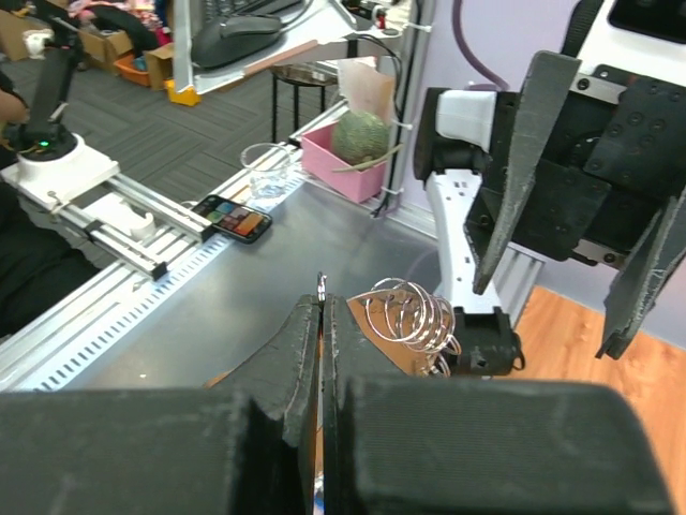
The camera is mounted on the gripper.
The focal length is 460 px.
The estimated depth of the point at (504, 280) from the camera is 30.6 in.
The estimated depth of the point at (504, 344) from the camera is 20.5 in.
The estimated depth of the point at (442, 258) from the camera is 23.3 in.
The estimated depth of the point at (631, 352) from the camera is 27.5 in.
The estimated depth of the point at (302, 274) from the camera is 29.8 in.
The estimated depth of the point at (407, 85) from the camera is 28.5 in.
